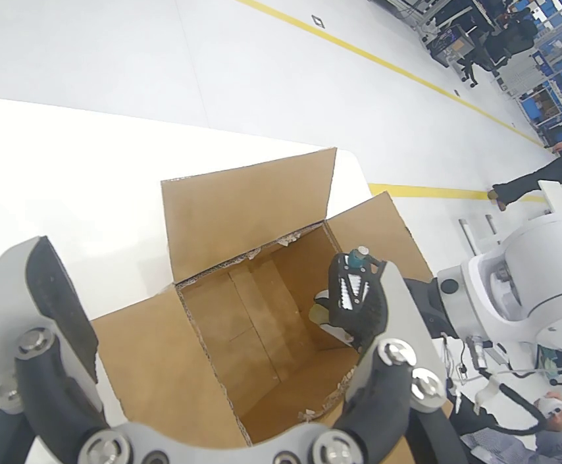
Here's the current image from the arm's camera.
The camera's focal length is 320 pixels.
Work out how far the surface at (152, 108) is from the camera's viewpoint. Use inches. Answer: Approximately 56.2 inches.
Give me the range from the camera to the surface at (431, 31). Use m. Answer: It's about 5.213 metres away.
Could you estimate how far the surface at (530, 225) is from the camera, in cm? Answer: The surface at (530, 225) sits about 30.6 centimetres away.
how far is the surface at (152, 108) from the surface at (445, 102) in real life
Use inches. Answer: Just about 173.3 inches.
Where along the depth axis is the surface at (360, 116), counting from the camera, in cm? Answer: It's 275.9 centimetres away.
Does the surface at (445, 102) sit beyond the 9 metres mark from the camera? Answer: No
